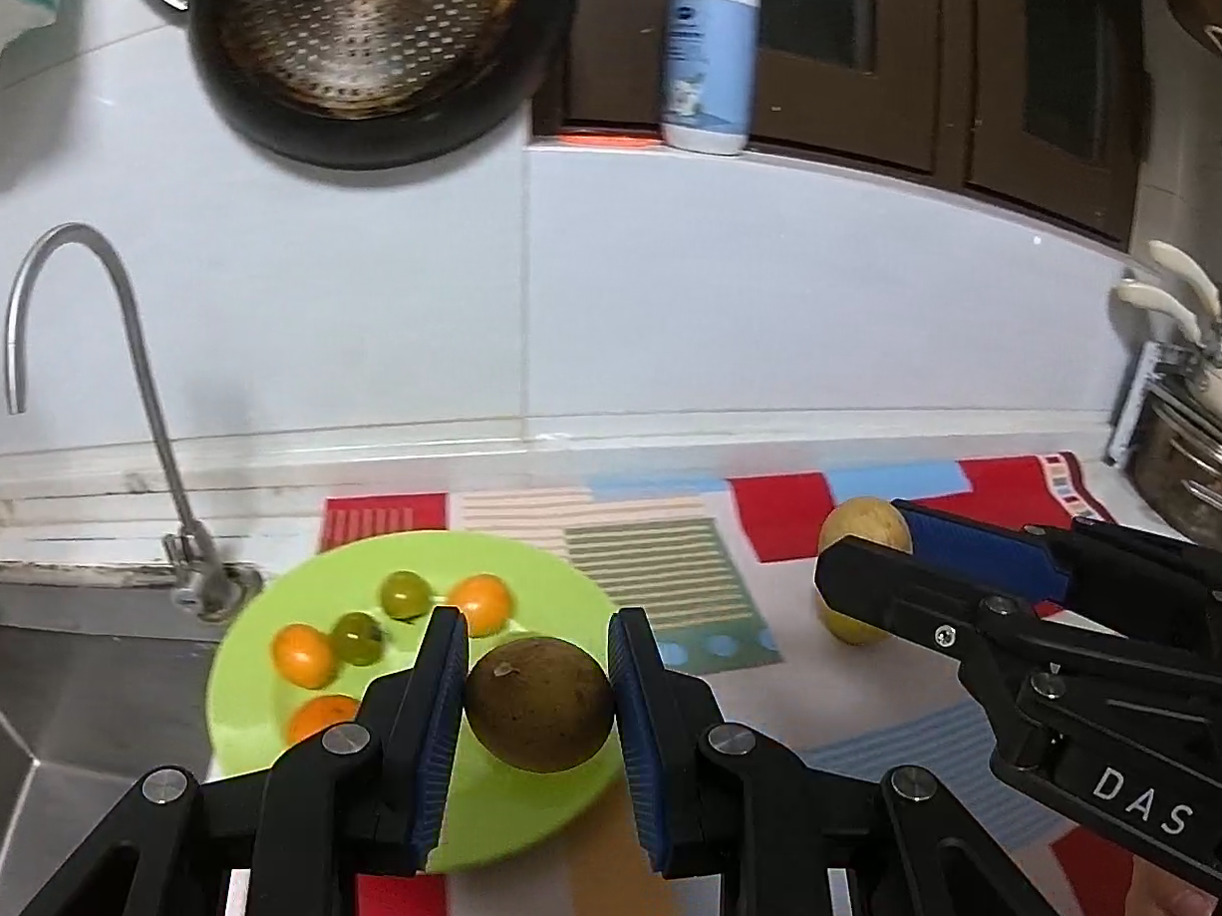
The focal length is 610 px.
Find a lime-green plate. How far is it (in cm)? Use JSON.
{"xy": [502, 810], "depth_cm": 23.0}
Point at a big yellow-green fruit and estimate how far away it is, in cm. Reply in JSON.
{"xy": [868, 517], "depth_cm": 13.6}
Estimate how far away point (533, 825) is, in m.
0.221
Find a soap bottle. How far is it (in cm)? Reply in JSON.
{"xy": [713, 23], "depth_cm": 30.4}
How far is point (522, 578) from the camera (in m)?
0.355
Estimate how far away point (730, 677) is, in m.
0.307
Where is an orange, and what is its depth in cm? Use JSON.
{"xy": [485, 599], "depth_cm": 32.1}
